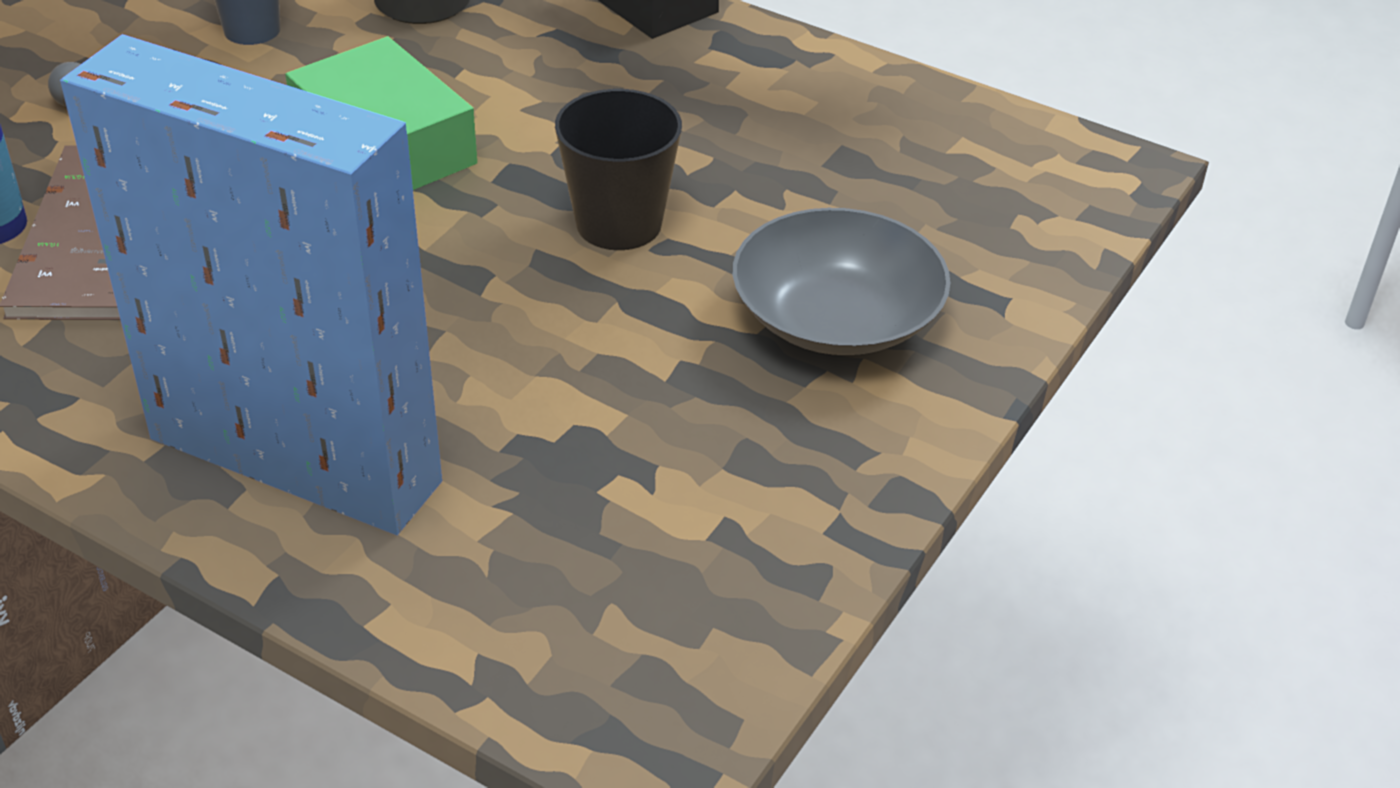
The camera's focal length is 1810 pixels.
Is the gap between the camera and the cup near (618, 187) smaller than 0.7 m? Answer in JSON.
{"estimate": false}
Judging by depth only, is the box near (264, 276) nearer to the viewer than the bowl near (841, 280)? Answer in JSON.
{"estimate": true}
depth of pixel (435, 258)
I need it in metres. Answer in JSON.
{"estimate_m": 1.31}
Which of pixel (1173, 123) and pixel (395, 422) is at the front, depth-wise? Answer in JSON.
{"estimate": "pixel (395, 422)"}
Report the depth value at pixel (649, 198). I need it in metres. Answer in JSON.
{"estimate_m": 1.29}
